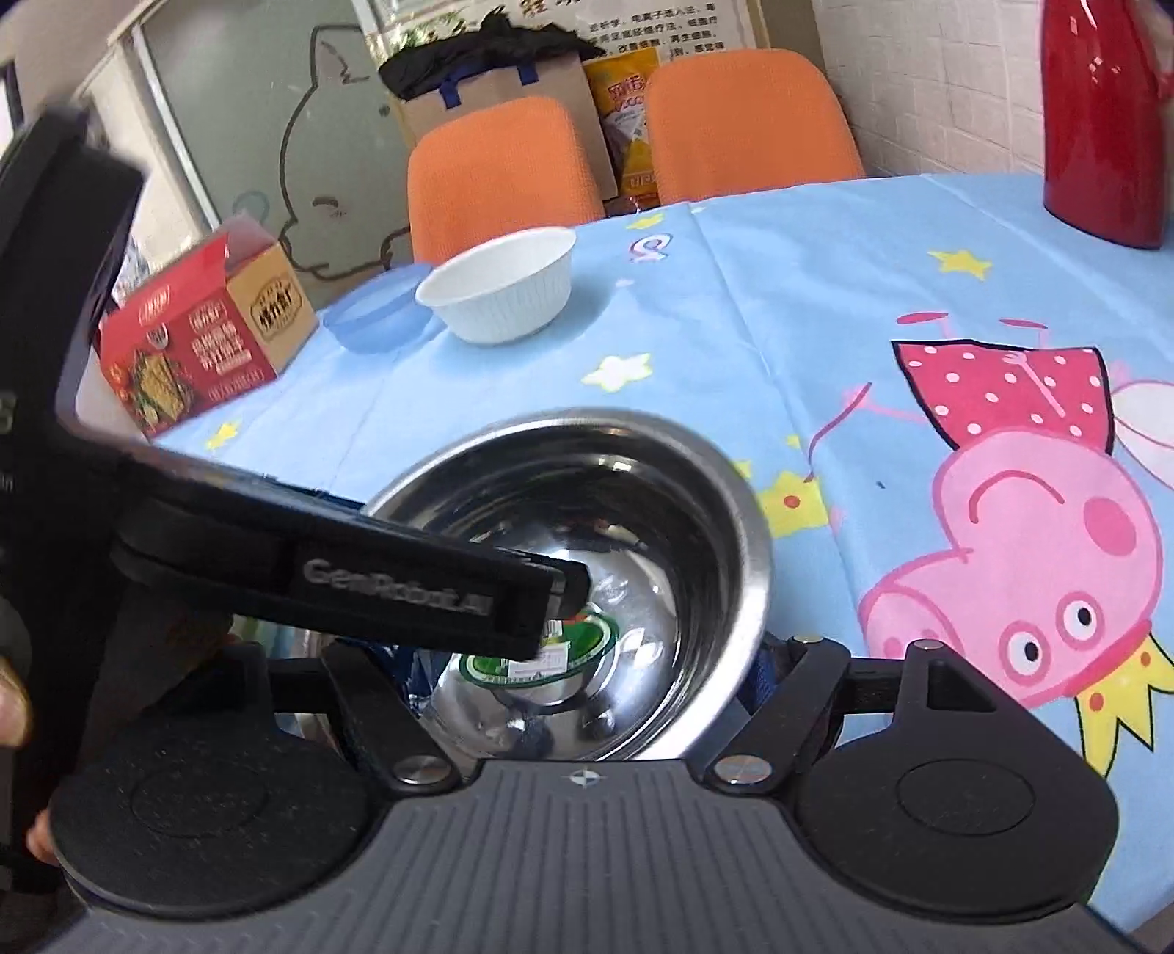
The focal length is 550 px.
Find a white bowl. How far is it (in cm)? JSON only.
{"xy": [507, 286], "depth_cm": 30.6}
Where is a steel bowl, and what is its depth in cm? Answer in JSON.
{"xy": [629, 494], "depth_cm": 16.3}
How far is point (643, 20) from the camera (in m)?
0.969
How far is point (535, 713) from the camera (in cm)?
13.6
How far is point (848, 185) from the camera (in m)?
0.434
